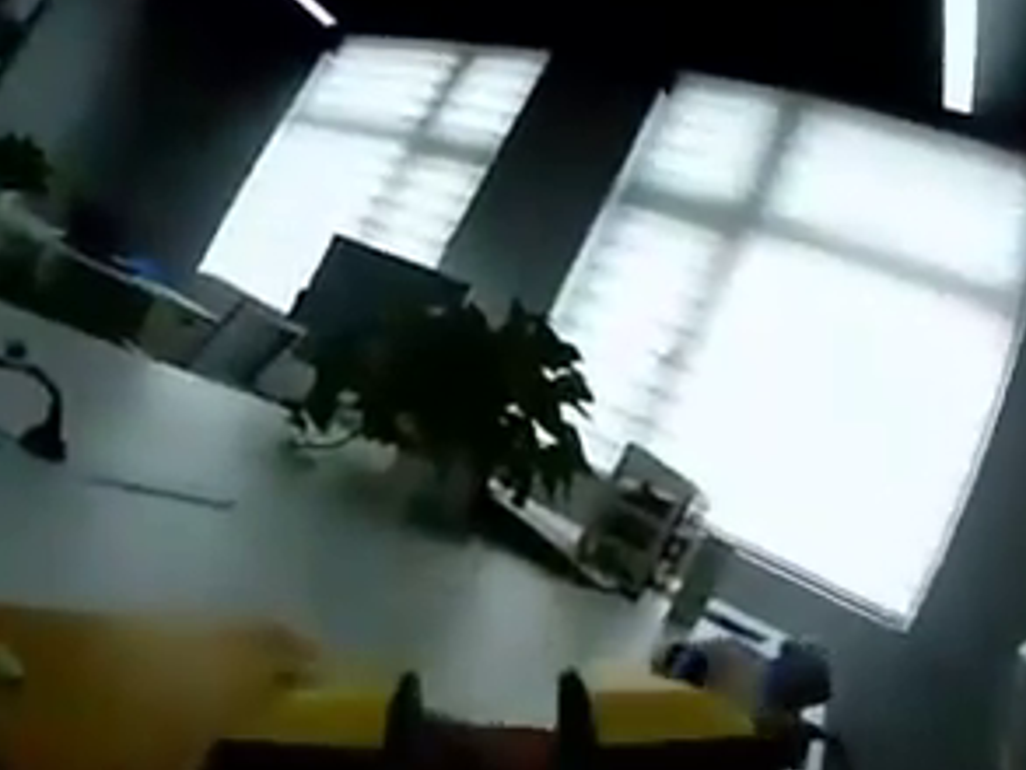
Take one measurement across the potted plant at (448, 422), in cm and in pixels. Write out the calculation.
Actual span: about 31.6 cm
Endpoints: (413, 317), (475, 503)
Apparent span = sqrt((475 - 413)^2 + (503 - 317)^2) = 196 px
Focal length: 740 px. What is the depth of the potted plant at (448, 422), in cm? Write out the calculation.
Distance from the camera = focal length * actual span / apparent span = 740 * 31.6 / 196 = 119.3 cm
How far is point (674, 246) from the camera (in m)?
3.090
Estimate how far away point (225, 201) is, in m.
4.936
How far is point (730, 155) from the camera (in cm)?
307.8
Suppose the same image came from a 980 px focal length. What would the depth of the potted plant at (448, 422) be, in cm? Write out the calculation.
Distance from the camera = focal length * actual span / apparent span = 980 * 31.6 / 196 = 158.0 cm
